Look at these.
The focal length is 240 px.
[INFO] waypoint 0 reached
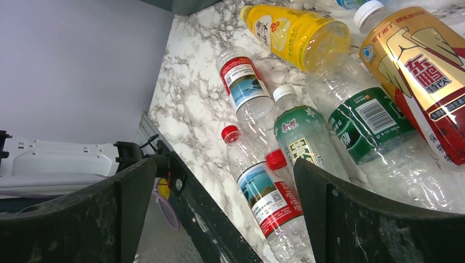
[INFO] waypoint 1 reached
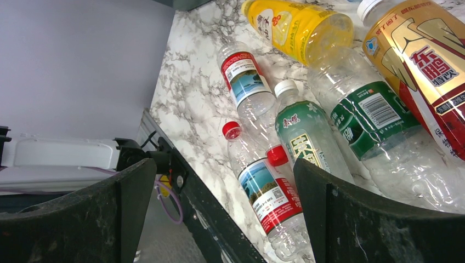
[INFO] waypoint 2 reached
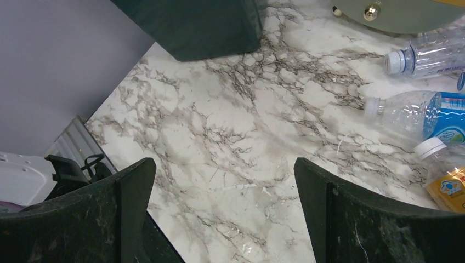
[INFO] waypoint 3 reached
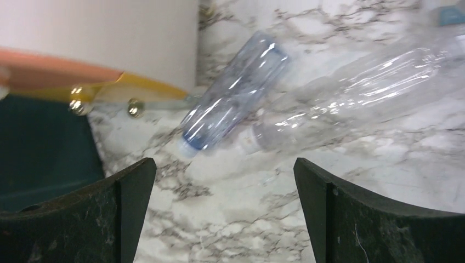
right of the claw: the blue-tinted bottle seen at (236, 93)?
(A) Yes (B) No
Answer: (A)
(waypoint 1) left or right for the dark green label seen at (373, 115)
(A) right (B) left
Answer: (A)
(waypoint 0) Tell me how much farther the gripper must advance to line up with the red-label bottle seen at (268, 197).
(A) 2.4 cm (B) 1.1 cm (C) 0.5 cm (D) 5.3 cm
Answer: (D)
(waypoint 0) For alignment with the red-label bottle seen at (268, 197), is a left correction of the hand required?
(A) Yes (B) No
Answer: (B)
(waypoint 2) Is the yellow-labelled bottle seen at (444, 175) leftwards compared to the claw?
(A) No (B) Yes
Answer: (A)
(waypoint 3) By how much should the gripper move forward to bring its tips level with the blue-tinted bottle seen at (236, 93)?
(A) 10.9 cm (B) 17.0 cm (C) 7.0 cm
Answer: (B)
